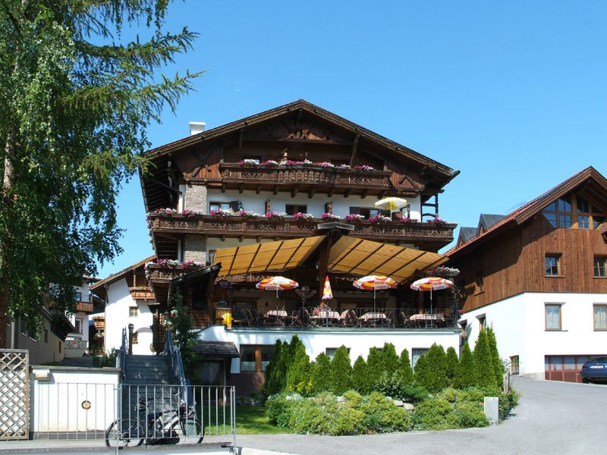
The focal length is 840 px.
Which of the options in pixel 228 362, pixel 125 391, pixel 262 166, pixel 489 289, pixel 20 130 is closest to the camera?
pixel 20 130

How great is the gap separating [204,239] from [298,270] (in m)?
4.26

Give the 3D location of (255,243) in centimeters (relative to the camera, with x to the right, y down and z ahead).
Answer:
(-208, 70, 3616)

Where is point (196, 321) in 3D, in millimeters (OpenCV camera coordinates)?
(-3986, 3532, 31328)

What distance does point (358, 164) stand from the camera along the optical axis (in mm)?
39781

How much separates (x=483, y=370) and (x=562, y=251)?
54.8 feet

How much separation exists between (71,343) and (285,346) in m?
48.9

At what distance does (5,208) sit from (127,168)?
2849mm

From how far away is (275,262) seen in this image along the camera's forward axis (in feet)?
113

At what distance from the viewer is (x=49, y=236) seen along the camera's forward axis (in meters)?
18.7

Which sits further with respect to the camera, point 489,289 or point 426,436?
point 489,289

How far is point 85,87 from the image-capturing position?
19438mm

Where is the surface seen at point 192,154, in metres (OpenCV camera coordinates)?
(-4.93, -3.24, 37.12)

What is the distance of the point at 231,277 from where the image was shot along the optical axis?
34.9 m

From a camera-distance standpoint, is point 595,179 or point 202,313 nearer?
point 202,313

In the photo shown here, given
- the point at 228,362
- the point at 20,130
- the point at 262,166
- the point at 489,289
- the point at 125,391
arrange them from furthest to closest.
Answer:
the point at 489,289
the point at 262,166
the point at 228,362
the point at 125,391
the point at 20,130

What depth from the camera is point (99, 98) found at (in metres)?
19.2

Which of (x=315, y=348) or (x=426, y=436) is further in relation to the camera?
(x=315, y=348)

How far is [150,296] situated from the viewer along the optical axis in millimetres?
50406

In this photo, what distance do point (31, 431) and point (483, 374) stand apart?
46.4 feet

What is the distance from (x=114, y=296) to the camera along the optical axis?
52.1 meters

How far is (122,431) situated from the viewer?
16188 mm

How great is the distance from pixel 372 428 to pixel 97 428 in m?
7.65
